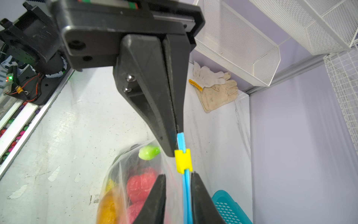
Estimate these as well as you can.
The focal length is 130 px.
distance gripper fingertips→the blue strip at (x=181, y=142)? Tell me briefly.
Roughly 2.8 cm.
